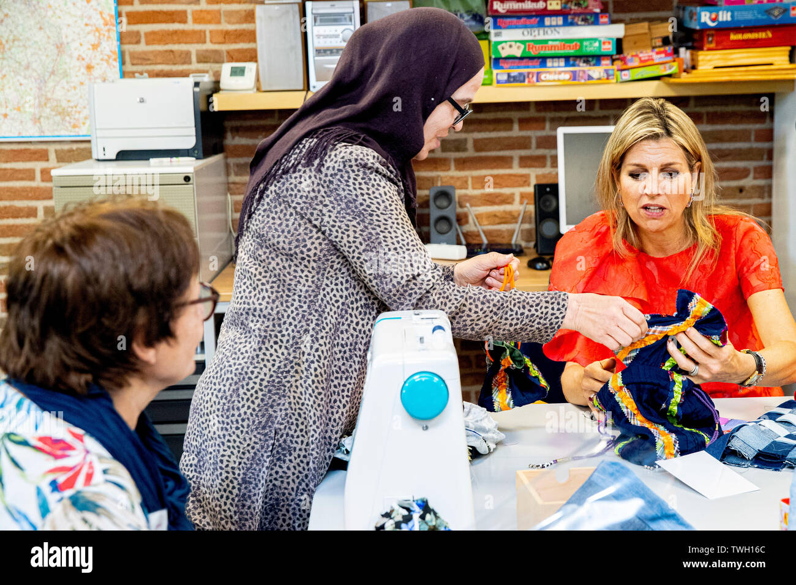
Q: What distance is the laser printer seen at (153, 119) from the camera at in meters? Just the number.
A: 3.11
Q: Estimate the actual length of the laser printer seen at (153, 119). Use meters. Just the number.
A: 0.35
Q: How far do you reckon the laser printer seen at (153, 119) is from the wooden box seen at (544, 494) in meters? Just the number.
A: 1.79
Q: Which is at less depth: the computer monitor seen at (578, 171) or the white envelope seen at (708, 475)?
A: white envelope
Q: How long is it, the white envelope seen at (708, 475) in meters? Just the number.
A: 0.17
